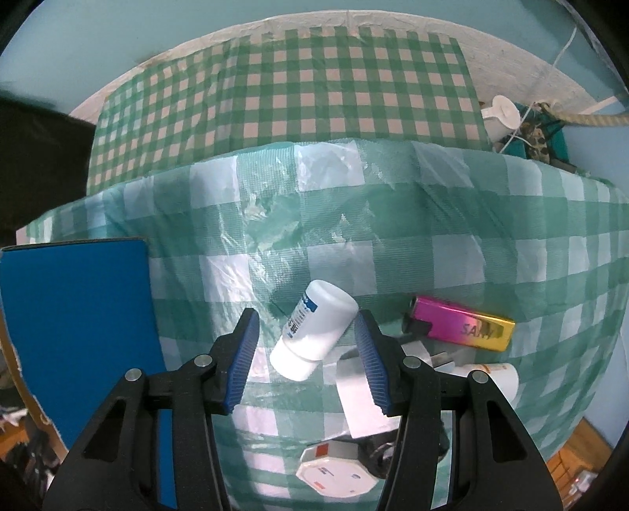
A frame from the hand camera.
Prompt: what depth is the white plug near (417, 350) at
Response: 11.2 centimetres.

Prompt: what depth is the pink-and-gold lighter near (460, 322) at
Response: 11.2 centimetres.

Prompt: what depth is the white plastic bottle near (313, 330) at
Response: 10.9 centimetres.

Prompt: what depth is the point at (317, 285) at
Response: 11.5 centimetres.

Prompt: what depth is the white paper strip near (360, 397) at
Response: 10.7 centimetres.

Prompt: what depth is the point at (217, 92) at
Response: 45.8 centimetres.

